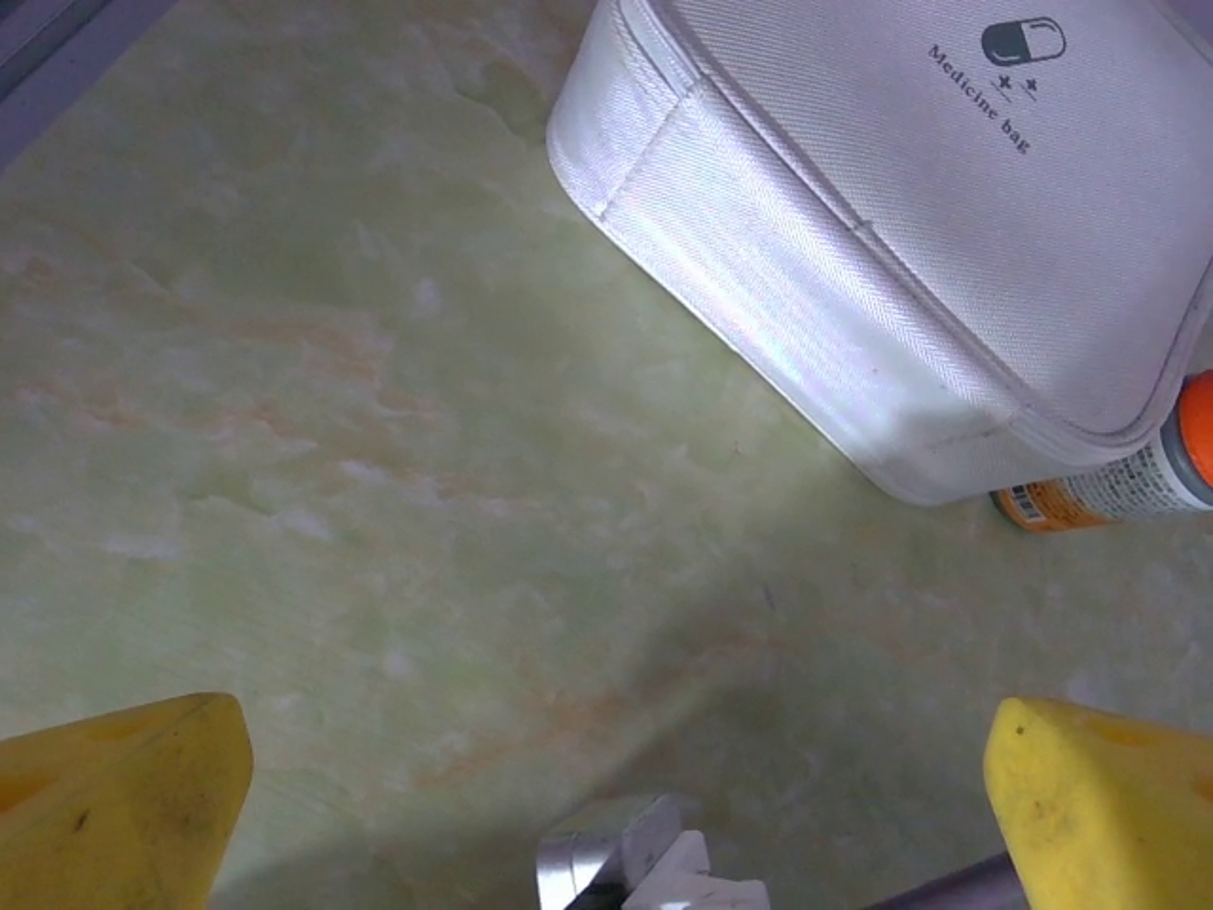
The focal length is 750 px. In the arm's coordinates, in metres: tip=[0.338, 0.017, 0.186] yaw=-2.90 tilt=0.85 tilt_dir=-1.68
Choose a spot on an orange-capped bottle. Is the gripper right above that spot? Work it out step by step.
Orange-capped bottle: pixel (1160, 482)
Going straight down, the gripper lands at: (431, 667)
Error right in the image ≈ 0.259 m
Error up in the image ≈ 0.073 m
Image right, in the arm's axes = (cos(yaw), sin(yaw)) = (cos(-2.90), sin(-2.90)) = (-0.971, -0.239)
Image up, in the arm's axes = (-sin(yaw), cos(yaw)) = (0.239, -0.971)
Move = error right · image right + error up · image up = 0.259 · (-0.971, -0.239) + 0.073 · (0.239, -0.971) = (-0.234, -0.133) m
Target = tip + move = (0.338, 0.017) + (-0.234, -0.133) = (0.104, -0.116) m
Length of the move = √((-0.234)² + (-0.133)²) = 0.269 m
Lined up (within 0.02 m)? 0.269 ≥ 0.02, so no
